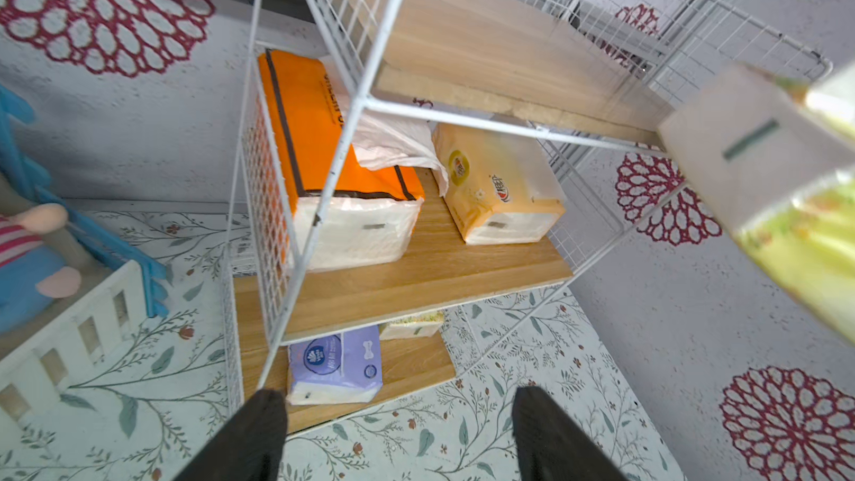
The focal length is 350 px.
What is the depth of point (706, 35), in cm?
60.1
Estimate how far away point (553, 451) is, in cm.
7.1
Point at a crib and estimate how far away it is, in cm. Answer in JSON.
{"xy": [39, 378], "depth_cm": 30.1}
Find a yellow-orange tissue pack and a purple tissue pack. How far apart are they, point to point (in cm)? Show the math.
Yellow-orange tissue pack: pixel (505, 193), depth ≈ 31.1 cm
Purple tissue pack: pixel (335, 368), depth ≈ 38.7 cm
Gap in the image plane ≈ 24.0 cm
Depth gap = 38.7 - 31.1 = 7.6 cm
Straight-line distance = sqrt(gap in the image plane^2 + depth gap^2) = sqrt(24.0^2 + 7.6^2) = 25.2 cm
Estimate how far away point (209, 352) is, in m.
0.415
